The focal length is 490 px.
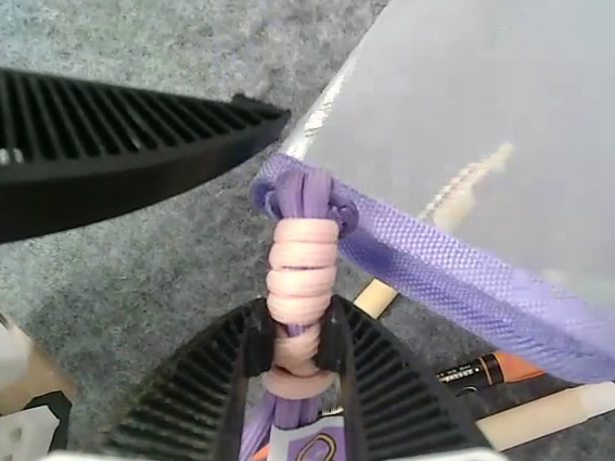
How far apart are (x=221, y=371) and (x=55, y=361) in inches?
5.50

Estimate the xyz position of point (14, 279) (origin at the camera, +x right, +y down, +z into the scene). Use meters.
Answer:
(-0.125, 0.021, 0.216)

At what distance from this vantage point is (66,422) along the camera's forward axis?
20.0 cm

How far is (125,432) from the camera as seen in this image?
0.083m

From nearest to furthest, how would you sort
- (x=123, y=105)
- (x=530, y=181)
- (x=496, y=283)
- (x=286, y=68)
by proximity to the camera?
(x=123, y=105)
(x=496, y=283)
(x=530, y=181)
(x=286, y=68)

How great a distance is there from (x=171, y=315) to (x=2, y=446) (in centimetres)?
7.5

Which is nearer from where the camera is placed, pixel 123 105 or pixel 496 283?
pixel 123 105

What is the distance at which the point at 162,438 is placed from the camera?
82 mm

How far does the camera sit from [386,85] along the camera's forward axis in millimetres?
220

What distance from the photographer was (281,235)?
4.62 inches

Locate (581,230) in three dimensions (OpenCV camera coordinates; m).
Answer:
(0.112, 0.000, 0.196)

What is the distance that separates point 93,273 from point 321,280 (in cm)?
13.4

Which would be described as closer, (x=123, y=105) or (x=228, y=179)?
(x=123, y=105)

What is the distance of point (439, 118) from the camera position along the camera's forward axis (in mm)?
214

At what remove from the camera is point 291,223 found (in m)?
0.115

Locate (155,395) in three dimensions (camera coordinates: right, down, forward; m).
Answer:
(-0.028, 0.030, 0.092)

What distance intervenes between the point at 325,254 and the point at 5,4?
238 millimetres

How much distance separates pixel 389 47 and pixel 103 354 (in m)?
0.182

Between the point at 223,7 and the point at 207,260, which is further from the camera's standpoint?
the point at 223,7

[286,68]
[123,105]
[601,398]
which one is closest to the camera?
[123,105]

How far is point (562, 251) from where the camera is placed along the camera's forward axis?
0.194 metres

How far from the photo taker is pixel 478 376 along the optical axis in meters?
0.178

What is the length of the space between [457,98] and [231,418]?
0.174 m
